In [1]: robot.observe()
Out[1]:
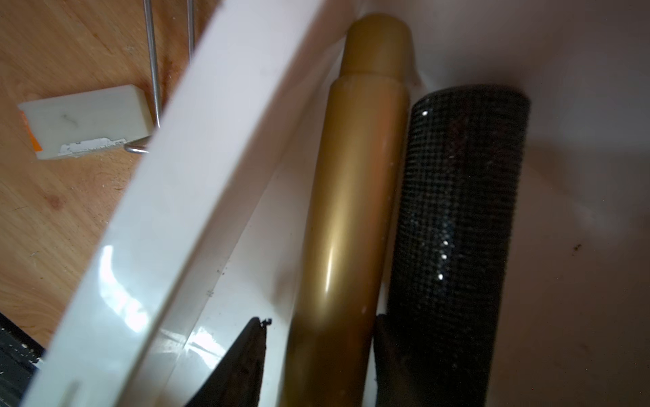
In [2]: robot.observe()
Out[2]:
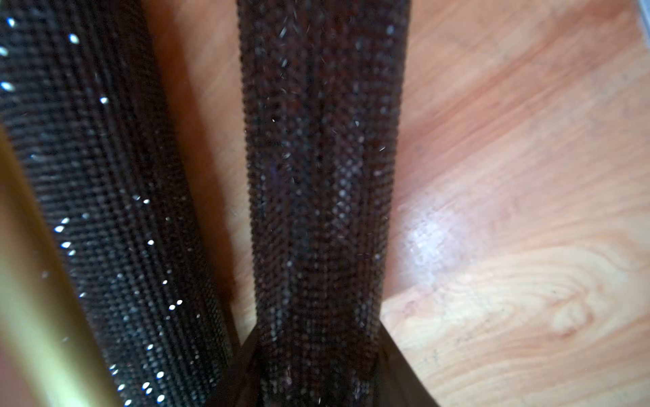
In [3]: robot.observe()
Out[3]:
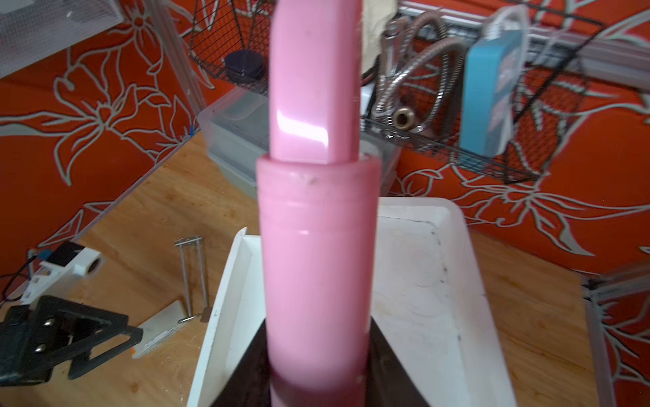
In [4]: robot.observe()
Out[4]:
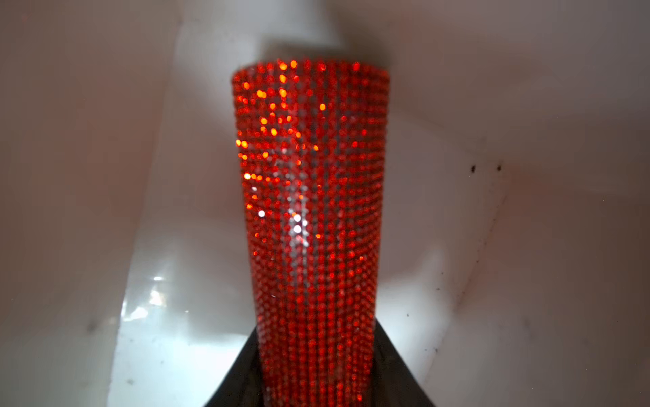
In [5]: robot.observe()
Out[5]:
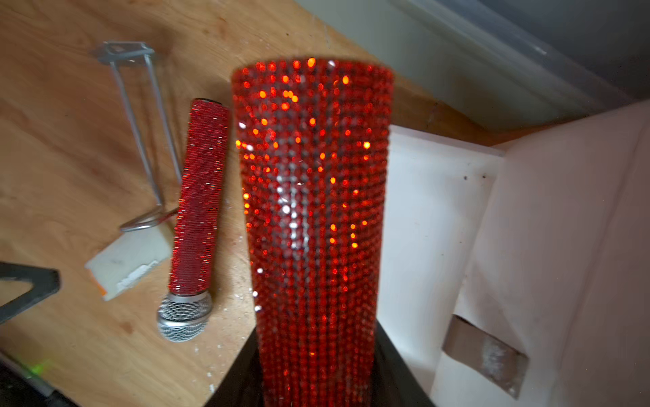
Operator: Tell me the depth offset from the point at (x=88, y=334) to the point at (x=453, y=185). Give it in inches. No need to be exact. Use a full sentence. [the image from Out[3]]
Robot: With the point at (x=88, y=334) set to zero depth, the point at (x=453, y=185) sits at 11 inches.
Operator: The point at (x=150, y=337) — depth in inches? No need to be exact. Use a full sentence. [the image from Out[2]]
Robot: Judging by eye, the point at (x=150, y=337) is 3 inches from the camera.
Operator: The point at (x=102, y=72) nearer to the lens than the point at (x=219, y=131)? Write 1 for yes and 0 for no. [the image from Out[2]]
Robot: 1
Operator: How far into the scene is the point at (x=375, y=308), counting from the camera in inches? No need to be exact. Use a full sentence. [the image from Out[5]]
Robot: From where the picture was taken, the point at (x=375, y=308) is about 3 inches away.
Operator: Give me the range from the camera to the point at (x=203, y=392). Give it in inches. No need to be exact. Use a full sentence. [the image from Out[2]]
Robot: The point at (x=203, y=392) appears at a camera distance of 3 inches.
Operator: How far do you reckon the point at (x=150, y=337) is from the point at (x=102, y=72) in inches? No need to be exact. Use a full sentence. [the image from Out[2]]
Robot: The vector from the point at (x=150, y=337) to the point at (x=102, y=72) has a length of 3 inches.
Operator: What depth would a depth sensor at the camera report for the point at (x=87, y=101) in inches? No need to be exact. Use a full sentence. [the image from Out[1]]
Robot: Along the camera's viewing axis, the point at (x=87, y=101) is 8 inches out.
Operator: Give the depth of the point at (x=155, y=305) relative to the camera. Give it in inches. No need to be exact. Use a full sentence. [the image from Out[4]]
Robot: The depth at the point at (x=155, y=305) is 3 inches.
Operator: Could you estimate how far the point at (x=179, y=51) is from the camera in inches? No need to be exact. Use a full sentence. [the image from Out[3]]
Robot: The point at (x=179, y=51) appears at a camera distance of 25 inches.
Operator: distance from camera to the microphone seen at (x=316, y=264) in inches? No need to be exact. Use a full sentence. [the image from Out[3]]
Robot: The camera is separated from the microphone seen at (x=316, y=264) by 2 inches.
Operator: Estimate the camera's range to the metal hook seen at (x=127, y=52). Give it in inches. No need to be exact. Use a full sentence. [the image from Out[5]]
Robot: The metal hook seen at (x=127, y=52) lies at roughly 9 inches from the camera.
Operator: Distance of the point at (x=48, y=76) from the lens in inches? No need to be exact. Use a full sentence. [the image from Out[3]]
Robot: The camera is separated from the point at (x=48, y=76) by 18 inches.
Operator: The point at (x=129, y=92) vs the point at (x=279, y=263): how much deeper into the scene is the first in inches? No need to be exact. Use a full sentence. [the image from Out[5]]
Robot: Relative to the camera, the point at (x=129, y=92) is deeper than the point at (x=279, y=263) by 8 inches.
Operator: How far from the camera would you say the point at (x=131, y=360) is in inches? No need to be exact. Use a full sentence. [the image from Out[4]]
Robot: The range from the camera to the point at (x=131, y=360) is 4 inches.
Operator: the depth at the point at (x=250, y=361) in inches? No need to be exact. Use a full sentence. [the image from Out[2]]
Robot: From where the picture was taken, the point at (x=250, y=361) is about 3 inches away.
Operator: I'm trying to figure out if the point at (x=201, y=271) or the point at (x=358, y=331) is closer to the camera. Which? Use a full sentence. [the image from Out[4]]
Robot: Comparing the point at (x=201, y=271) with the point at (x=358, y=331), the nearer to the camera is the point at (x=358, y=331).
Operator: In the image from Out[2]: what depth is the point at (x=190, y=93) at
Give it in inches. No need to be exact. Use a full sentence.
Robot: Seen from the camera, the point at (x=190, y=93) lies at a depth of 3 inches.
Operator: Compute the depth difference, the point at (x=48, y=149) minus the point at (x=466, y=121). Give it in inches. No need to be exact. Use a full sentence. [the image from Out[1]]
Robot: Compared with the point at (x=466, y=121), the point at (x=48, y=149) is farther from the lens by 5 inches.
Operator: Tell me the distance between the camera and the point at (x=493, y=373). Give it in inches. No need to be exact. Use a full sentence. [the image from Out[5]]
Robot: The point at (x=493, y=373) lies at roughly 4 inches from the camera.
